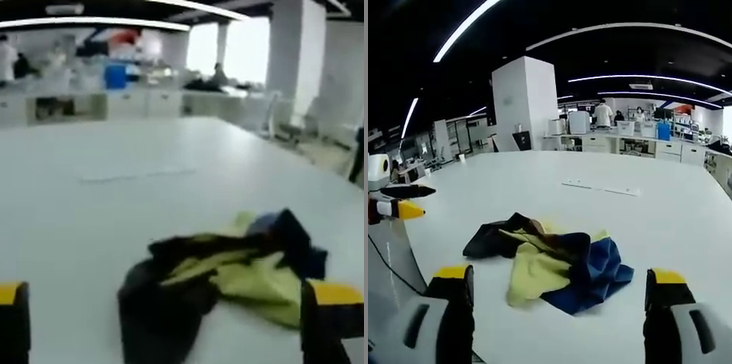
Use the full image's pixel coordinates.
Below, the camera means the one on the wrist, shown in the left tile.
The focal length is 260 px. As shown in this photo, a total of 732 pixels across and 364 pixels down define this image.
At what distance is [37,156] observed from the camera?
66.0 cm

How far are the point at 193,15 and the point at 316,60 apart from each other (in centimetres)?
351.7

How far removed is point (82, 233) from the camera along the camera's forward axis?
38.6 cm

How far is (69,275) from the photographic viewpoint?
30.3 cm

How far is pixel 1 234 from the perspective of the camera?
344 mm

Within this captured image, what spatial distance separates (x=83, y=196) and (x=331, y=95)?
508.7cm

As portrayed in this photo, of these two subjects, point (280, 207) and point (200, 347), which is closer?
point (200, 347)

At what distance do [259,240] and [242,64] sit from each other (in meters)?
5.939

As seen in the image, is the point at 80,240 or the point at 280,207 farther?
the point at 280,207

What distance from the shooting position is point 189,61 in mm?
6201

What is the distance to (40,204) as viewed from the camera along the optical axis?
445mm

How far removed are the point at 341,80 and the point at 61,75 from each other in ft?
15.053

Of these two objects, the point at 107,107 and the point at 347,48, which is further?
the point at 347,48

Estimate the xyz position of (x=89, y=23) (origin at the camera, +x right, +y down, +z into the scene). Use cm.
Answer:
(-221.2, -391.7, 530.8)

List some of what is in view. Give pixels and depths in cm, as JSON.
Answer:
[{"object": "crumpled garment", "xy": [217, 277], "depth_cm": 30.7}, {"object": "white table", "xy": [6, 206], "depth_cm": 41.8}]

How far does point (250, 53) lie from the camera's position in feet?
17.110

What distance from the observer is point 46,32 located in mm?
4966

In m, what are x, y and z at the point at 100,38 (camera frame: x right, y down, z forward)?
(-1.877, -3.417, 5.327)
